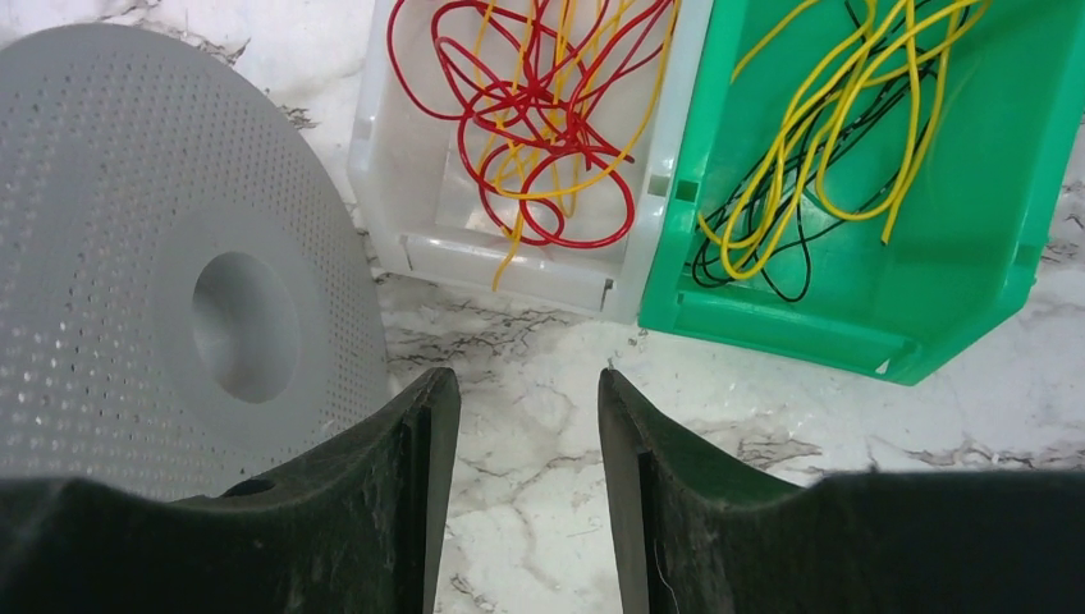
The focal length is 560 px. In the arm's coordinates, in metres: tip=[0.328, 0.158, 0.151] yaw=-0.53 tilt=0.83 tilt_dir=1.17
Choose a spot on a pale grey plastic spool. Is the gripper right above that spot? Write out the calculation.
Pale grey plastic spool: at (242, 256)
Spot straight below the gripper: (576, 333)
Offset right in the picture ≈ -0.105 m
Offset up in the picture ≈ 0.037 m
Picture right, in the arm's axes = (cos(yaw), sin(yaw)) = (cos(-0.53), sin(-0.53)) = (0.863, -0.506)
Picture up, in the arm's axes = (-sin(yaw), cos(yaw)) = (0.506, 0.863)
Move = offset right * picture right + offset up * picture up = -0.105 * (0.863, -0.506) + 0.037 * (0.506, 0.863) = (-0.072, 0.085) m
Target = tip + move = (0.328, 0.158) + (-0.072, 0.085) = (0.256, 0.243) m
Distance to move = sqrt((-0.072)^2 + 0.085^2) = 0.111 m
Lined up (within 0.02 m)? 0.111 >= 0.02, so no
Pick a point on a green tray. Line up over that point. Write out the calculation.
Green tray: at (910, 297)
Spot straight below the gripper: (576, 333)
Offset right in the picture ≈ 0.144 m
Offset up in the picture ≈ 0.019 m
Picture right, in the arm's axes = (cos(yaw), sin(yaw)) = (cos(-0.53), sin(-0.53)) = (0.863, -0.506)
Picture up, in the arm's axes = (-sin(yaw), cos(yaw)) = (0.506, 0.863)
Move = offset right * picture right + offset up * picture up = 0.144 * (0.863, -0.506) + 0.019 * (0.506, 0.863) = (0.134, -0.056) m
Target = tip + move = (0.328, 0.158) + (0.134, -0.056) = (0.462, 0.102) m
Distance to move = sqrt(0.134^2 + (-0.056)^2) = 0.145 m
Already lined up (within 0.02 m)? 0.145 >= 0.02, so no
